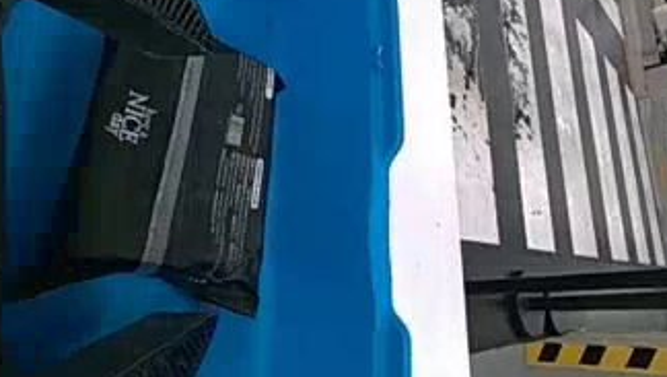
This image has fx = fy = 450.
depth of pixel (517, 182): 229.6 cm.
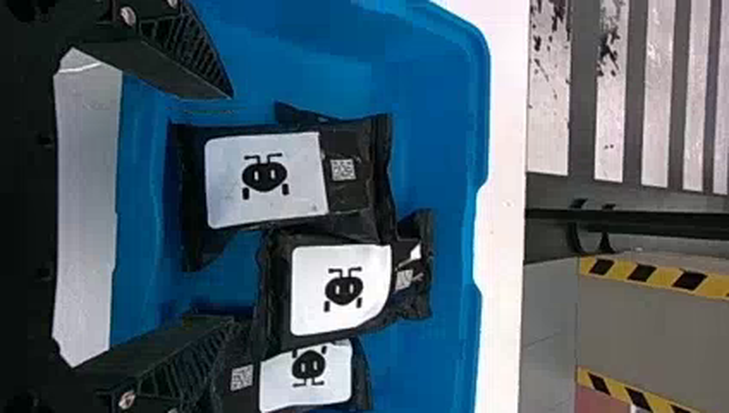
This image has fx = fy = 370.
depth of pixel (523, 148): 45.4 cm.
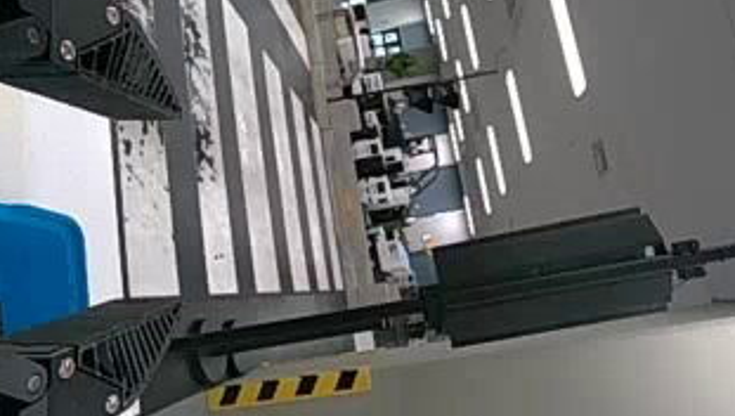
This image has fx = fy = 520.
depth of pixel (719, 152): 264.9 cm.
